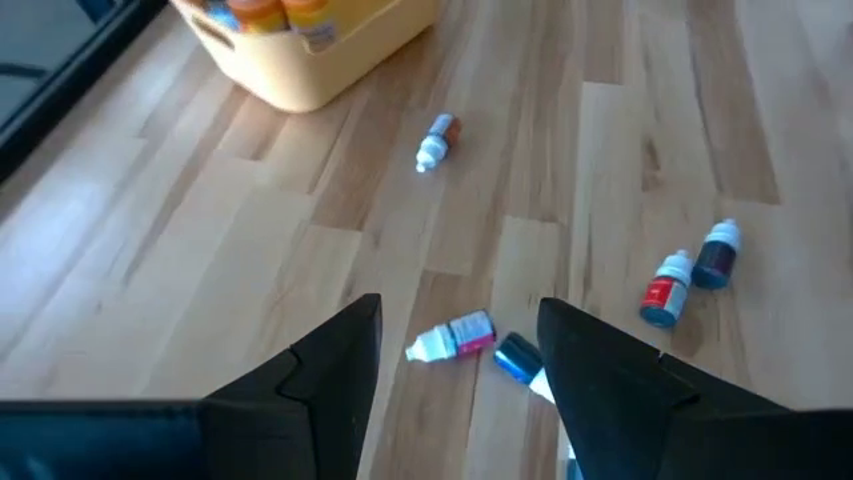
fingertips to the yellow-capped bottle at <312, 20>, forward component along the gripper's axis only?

approx. 237 mm

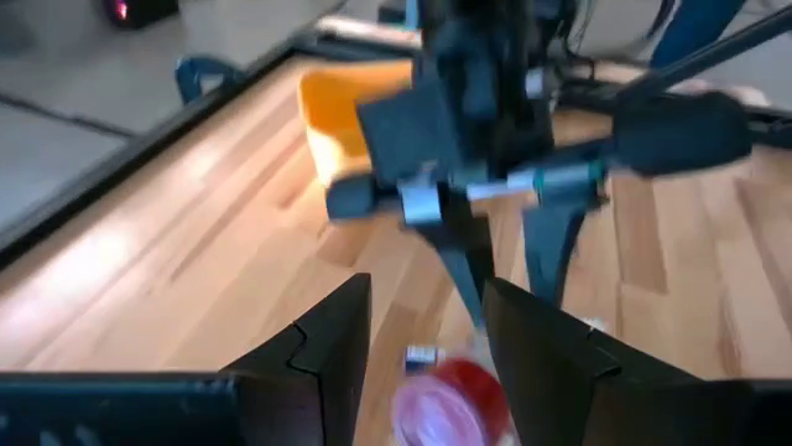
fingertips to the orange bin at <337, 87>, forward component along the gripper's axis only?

approx. 383 mm

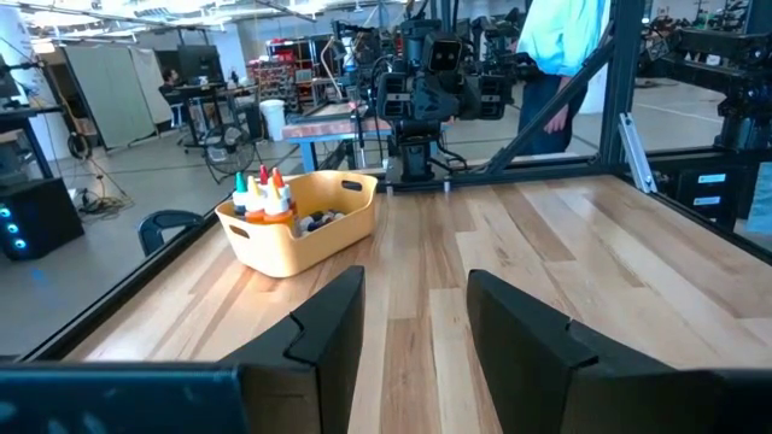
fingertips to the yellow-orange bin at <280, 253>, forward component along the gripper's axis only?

approx. 326 mm

